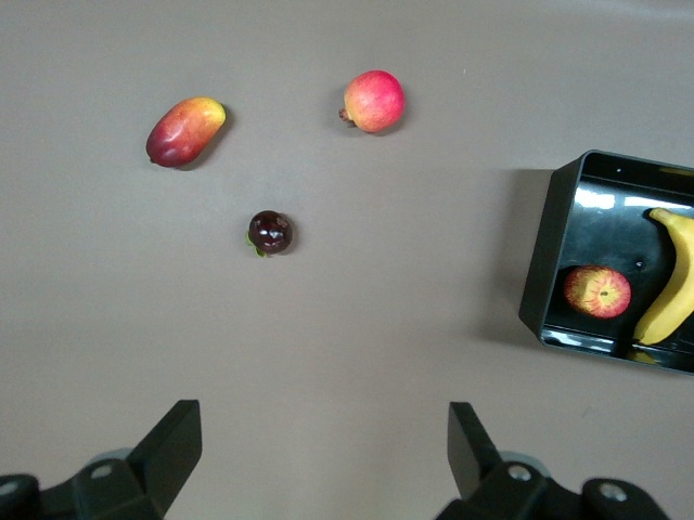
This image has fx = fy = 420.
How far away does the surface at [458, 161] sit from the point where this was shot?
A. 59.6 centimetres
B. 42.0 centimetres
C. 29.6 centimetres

A

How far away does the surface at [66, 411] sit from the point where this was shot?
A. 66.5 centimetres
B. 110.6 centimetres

A

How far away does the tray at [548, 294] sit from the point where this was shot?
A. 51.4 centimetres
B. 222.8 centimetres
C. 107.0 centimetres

A

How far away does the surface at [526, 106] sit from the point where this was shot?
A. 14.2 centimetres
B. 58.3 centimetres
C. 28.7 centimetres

B

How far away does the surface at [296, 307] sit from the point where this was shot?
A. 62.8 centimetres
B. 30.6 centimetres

A

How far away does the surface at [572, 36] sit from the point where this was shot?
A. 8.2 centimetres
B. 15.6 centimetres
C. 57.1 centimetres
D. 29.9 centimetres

C

